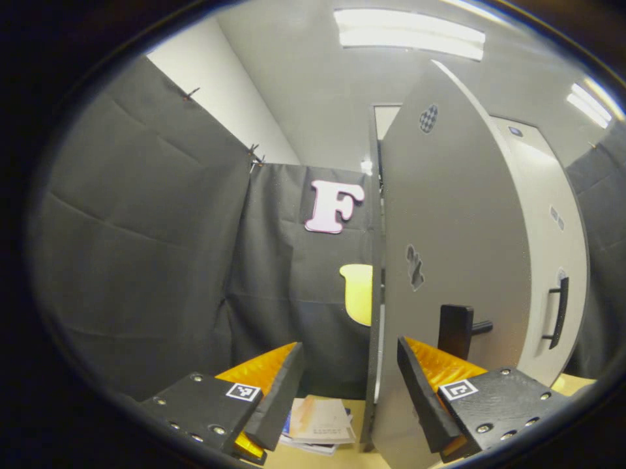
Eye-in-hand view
**Which has the larger distance to the camera, the surface at (362,155) or the surface at (379,193)?**
the surface at (362,155)

**Distance between the surface at (364,157) and the surface at (332,154) please**
49.5 cm

**What's the distance to the surface at (373,346) from the camera position?**
29.0 cm

**How much distance separates the camera from the surface at (332,154)?**
306.6 cm

**does the camera sit more than 20 cm from the surface at (373,143)**
yes

